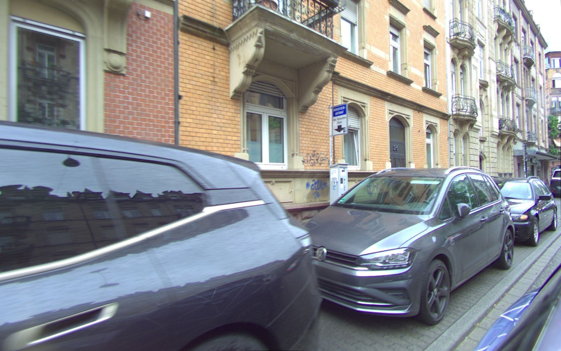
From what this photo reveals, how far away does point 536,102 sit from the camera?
26109 millimetres

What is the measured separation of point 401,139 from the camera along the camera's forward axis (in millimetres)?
11186

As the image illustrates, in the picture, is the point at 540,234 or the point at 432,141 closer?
the point at 540,234

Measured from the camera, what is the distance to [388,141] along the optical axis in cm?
1007

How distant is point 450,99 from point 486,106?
635cm

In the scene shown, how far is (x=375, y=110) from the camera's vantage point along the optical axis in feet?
31.5

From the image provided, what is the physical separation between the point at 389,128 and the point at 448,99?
13.6 ft

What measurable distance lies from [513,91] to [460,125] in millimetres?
12273

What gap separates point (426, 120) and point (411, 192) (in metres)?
7.68

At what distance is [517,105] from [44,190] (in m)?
28.8

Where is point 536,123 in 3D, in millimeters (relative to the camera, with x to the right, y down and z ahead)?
(25614, -4593, 28632)

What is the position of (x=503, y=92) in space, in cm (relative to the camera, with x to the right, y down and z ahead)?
(1622, -547, 2072)

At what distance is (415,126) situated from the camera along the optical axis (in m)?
11.4

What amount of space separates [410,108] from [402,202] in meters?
7.50

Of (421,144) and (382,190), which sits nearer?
(382,190)

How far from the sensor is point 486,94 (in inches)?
703

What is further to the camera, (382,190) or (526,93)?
(526,93)

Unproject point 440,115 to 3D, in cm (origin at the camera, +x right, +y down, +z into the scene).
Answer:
(737, -245, 1303)

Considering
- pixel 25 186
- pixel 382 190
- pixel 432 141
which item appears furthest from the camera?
pixel 432 141

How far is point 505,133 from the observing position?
19.6 m

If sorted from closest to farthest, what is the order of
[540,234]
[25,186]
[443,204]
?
[25,186] < [443,204] < [540,234]

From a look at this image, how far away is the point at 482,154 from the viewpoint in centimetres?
1759

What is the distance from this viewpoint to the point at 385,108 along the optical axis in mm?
9980
